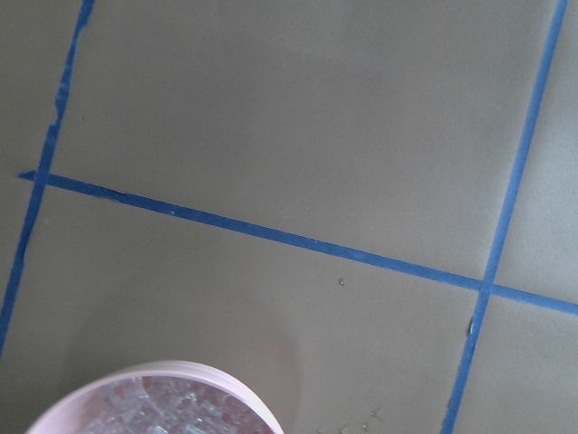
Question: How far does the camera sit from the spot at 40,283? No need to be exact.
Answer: The spot at 40,283 sits about 14 in away.

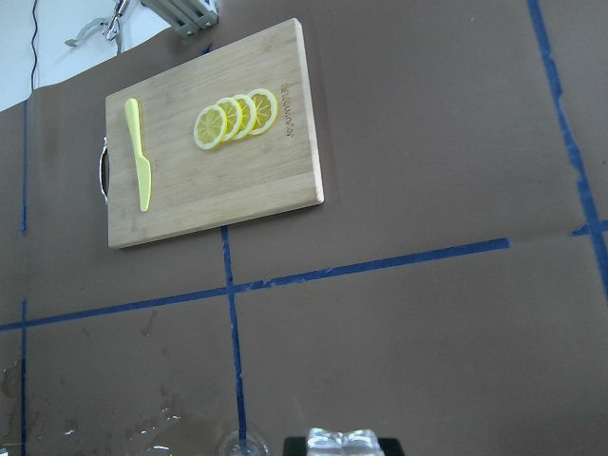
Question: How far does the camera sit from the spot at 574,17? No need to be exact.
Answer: The spot at 574,17 sits about 17 in away.

